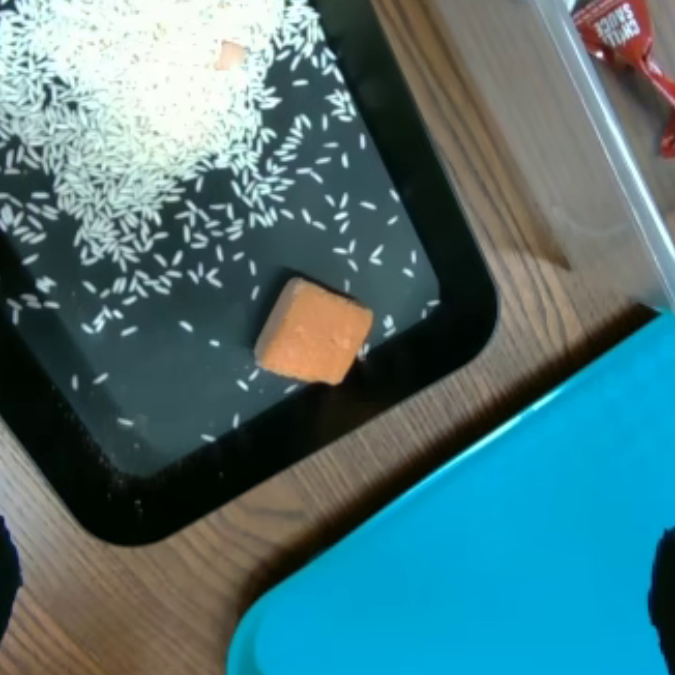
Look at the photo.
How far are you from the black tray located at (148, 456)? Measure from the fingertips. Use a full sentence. The distance separating the black tray located at (148, 456) from the fingertips is 8.5 inches.
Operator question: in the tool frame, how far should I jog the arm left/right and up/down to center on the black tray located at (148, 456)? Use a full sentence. Aligning the claw with the black tray located at (148, 456) in the end effector's frame takes 3.2 inches to the left and 4.4 inches down.
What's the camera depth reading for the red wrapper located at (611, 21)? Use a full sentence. The camera is separated from the red wrapper located at (611, 21) by 10.9 inches.
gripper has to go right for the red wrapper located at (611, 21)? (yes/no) yes
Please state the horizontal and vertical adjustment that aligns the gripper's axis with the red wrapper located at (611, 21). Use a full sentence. To center the red wrapper located at (611, 21) on the tool axis, the gripper moves 4.5 inches to the right and 2.3 inches up.
